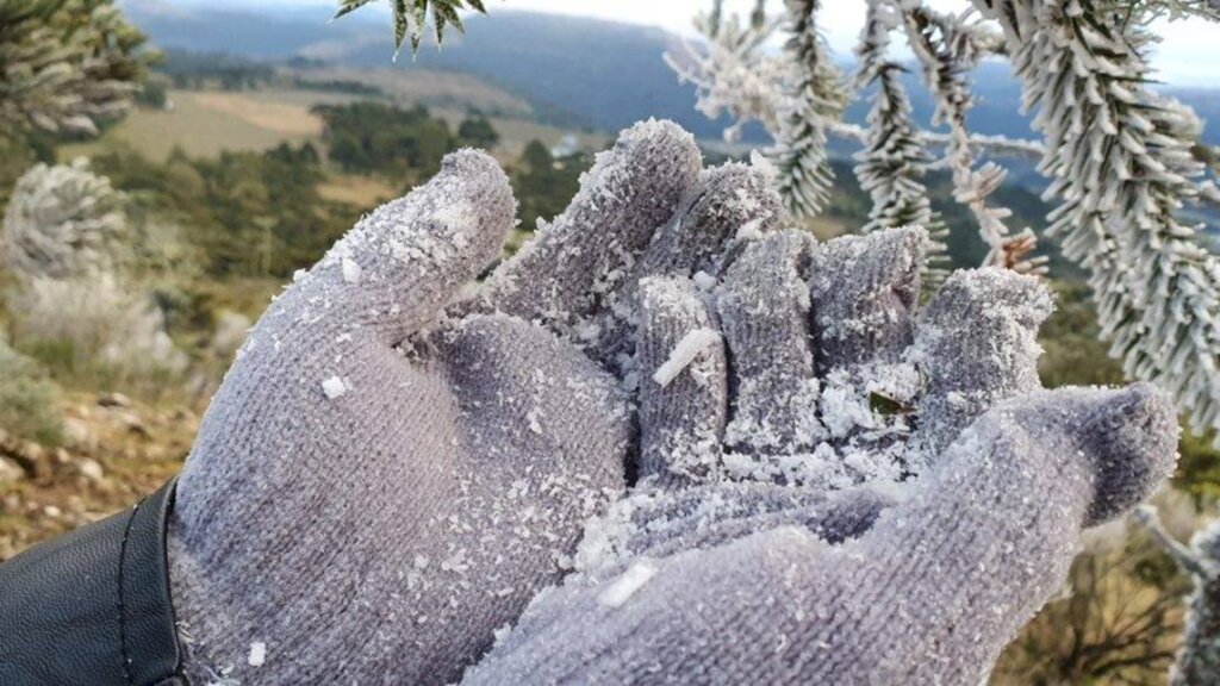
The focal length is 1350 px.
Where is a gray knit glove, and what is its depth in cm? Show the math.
Location: (840, 479)
Edge pixels: (468, 674), (1147, 386)
Apparent size = sqrt((1147 - 468)^2 + (674 - 386)^2) = 738 px
Physical size: about 15.0 cm
Depth = focal length * physical size / apparent size = 1350 * 15.0 / 738 = 27.4 cm
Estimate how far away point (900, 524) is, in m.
0.266
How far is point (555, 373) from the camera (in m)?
0.305
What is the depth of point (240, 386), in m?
0.290
